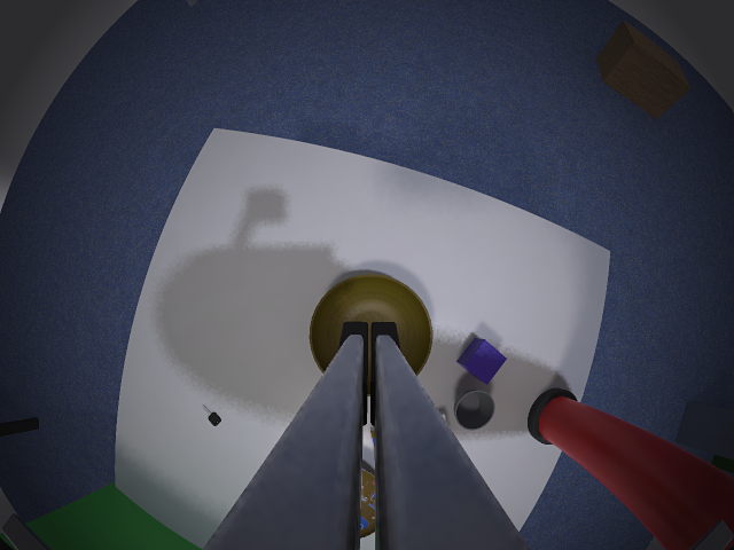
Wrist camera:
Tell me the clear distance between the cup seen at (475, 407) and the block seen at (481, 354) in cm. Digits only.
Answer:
1
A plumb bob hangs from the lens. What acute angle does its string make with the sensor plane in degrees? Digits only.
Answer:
80
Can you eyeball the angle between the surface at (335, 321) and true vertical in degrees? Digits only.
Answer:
53
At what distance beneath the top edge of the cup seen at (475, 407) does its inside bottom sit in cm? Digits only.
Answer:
4
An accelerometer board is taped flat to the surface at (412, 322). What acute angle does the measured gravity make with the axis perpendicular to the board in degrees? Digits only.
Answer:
43
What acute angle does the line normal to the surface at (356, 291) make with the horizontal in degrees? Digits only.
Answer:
42
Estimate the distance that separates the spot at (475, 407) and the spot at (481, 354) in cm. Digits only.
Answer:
9
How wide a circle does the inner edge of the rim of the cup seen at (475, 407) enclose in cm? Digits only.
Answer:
5
